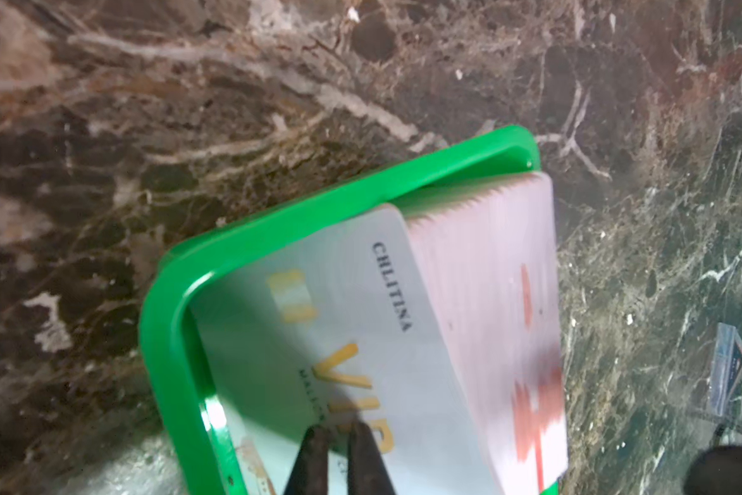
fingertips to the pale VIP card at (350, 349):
2.5 centimetres.
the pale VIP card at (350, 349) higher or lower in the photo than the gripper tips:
Higher.
